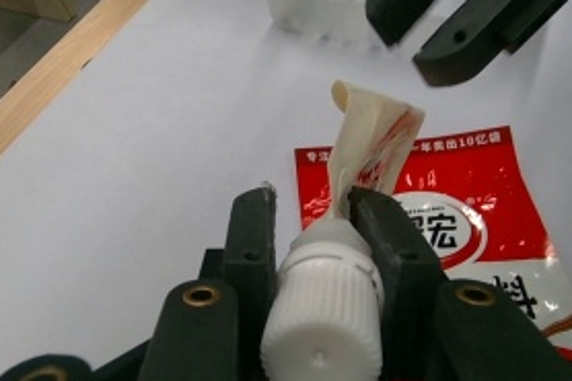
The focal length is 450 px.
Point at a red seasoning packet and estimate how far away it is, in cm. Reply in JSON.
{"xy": [459, 194], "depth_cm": 30.9}
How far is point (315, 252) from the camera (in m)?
0.087
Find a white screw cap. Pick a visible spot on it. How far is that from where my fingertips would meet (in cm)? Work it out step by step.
Where the fingertips would meet: pixel (306, 225), depth ≈ 11.2 cm
White screw cap: pixel (322, 336), depth ≈ 7.1 cm
Forward = object depth − fingertip depth = 7.1 − 11.2 = -4.1 cm
Right of the fingertips ≈ -0.1 cm
Down from the fingertips ≈ 1.5 cm
Distance = √(forward² + right² + down²) = √((-4.1)² + (-0.1)² + 1.5²) = 4.4 cm
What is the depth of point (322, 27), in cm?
41.4
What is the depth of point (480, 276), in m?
0.270
